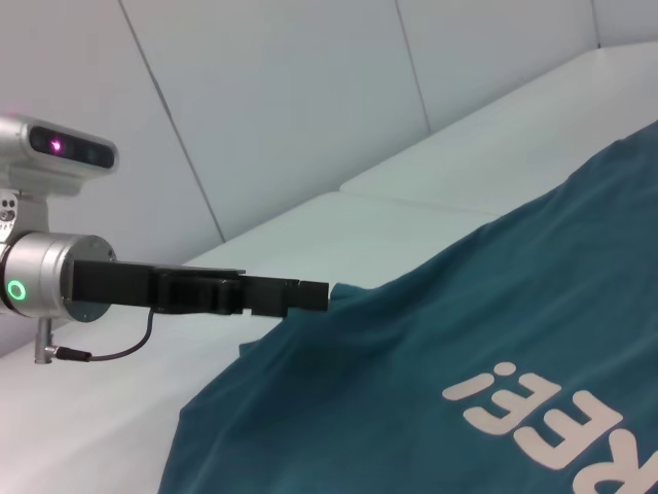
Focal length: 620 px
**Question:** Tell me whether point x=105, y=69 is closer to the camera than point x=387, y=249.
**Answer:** No

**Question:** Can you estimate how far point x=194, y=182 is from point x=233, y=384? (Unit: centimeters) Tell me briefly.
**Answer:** The Euclidean distance from point x=233, y=384 to point x=194, y=182 measures 46.3 cm.

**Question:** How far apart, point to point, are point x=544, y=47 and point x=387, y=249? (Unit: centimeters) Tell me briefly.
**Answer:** A straight line from point x=544, y=47 to point x=387, y=249 would be 67.6 cm long.

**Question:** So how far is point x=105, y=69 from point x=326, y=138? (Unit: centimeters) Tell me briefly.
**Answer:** The actual distance between point x=105, y=69 and point x=326, y=138 is close to 33.1 cm.

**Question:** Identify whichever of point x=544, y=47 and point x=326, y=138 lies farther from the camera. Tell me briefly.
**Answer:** Out of point x=544, y=47 and point x=326, y=138, the one further from the camera is point x=544, y=47.

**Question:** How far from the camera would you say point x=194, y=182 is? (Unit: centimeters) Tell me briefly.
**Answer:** Point x=194, y=182 has a depth from the camera of 88.5 cm.

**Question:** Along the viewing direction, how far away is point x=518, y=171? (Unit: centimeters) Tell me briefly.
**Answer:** Looking through the camera, point x=518, y=171 is about 73.0 cm away.

